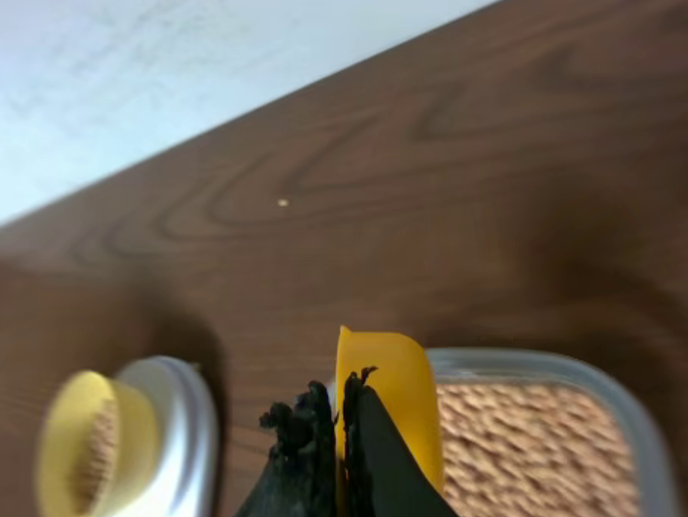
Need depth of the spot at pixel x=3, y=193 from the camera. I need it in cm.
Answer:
around 73.7 centimetres
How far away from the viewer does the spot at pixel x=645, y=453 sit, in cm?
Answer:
around 18.6 centimetres
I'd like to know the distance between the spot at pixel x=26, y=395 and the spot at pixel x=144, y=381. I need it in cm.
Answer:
around 32.5 centimetres
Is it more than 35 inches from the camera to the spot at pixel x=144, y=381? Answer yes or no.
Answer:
no
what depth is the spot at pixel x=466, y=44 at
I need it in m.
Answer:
around 0.378 metres
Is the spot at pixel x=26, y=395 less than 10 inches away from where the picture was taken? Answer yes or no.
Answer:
no
